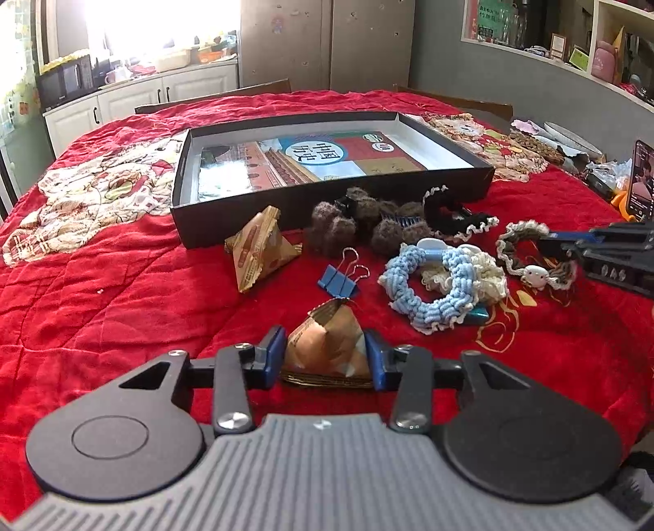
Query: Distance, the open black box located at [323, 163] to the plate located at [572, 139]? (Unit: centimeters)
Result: Around 84.0 cm.
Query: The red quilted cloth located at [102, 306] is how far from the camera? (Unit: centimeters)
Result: I'd estimate 17.9 cm.
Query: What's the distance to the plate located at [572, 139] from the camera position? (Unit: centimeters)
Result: Approximately 62.8 cm.
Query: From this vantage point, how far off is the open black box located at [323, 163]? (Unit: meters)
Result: 0.339 m or so.
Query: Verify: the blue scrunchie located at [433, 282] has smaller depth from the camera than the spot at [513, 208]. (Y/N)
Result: Y.
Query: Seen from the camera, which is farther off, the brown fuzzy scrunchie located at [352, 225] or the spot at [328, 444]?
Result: The brown fuzzy scrunchie located at [352, 225] is the farther one.
